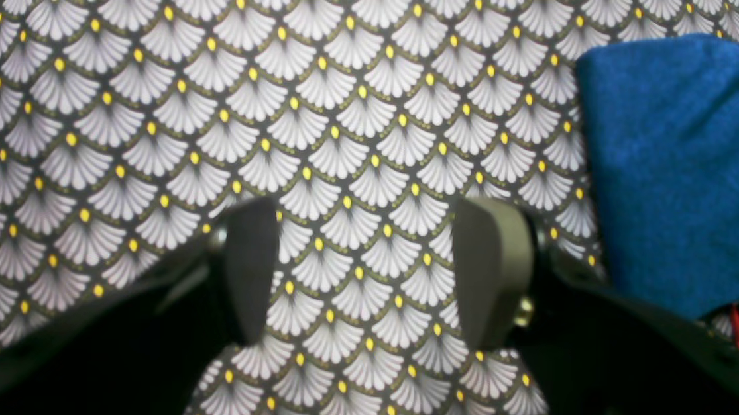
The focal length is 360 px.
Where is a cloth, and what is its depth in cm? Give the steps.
Pixel: (684, 94)
Opposite edges: (677, 38), (710, 310)
Span in the image = √((710 - 677)² + (310 - 38)²) = 274 px
True span ≈ 15.3 cm
Depth = focal length × true span / span in the image = 360 × 15.3 / 274 = 20.1 cm
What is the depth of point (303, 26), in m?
0.201
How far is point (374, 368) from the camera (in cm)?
19.8
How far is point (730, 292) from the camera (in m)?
0.195
